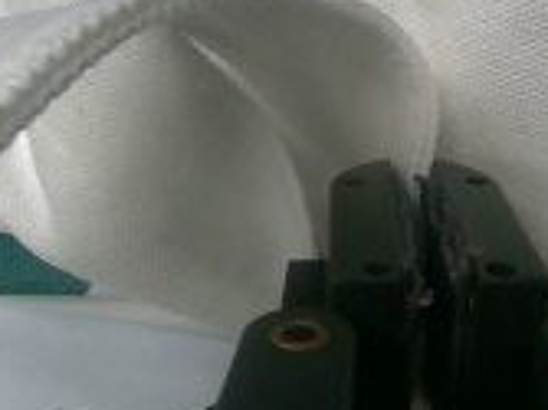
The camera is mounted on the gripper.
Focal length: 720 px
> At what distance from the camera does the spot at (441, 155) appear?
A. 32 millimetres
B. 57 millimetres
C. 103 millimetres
C
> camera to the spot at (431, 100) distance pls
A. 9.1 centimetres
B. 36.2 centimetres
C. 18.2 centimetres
A
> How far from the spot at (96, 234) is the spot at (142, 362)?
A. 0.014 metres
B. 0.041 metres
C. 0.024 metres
B
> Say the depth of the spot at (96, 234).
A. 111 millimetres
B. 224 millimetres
A
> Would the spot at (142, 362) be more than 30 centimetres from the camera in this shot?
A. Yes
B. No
B
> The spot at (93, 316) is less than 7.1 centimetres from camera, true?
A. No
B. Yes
A
